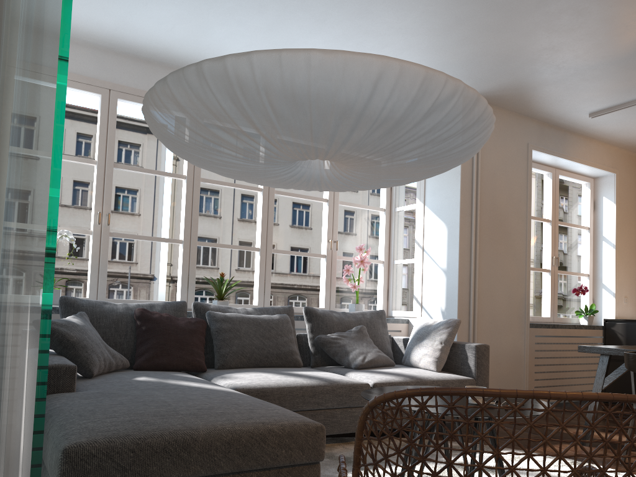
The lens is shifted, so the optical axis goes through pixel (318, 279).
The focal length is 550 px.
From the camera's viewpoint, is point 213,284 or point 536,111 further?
point 536,111

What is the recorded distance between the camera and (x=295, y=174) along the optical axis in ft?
8.21

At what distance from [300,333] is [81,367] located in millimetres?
1819

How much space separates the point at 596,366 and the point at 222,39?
483cm

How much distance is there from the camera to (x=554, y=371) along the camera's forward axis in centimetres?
539

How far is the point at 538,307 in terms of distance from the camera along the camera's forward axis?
1889 inches

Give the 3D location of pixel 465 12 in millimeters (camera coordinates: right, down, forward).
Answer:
(944, -1709, 3514)

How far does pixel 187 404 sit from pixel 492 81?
3.68 meters

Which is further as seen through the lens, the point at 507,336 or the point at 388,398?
the point at 507,336

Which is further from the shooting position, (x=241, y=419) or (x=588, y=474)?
(x=241, y=419)

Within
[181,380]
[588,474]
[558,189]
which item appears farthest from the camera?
[558,189]

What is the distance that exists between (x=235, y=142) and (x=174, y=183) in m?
54.8

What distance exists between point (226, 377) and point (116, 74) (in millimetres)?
2557

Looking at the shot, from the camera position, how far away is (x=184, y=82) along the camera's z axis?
6.03 ft

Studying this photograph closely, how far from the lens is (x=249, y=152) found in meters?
2.13

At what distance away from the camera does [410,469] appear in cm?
104

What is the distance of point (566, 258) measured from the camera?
49179 mm

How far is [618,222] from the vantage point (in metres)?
6.08

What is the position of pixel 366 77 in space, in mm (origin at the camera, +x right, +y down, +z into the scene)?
(150, -627, 1707)

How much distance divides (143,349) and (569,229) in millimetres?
52151

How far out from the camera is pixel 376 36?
12.6 feet

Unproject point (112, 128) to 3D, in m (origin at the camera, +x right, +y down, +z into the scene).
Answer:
(-1.56, -1.15, 4.18)

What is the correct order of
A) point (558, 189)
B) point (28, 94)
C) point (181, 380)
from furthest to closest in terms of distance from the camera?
point (558, 189) > point (181, 380) > point (28, 94)
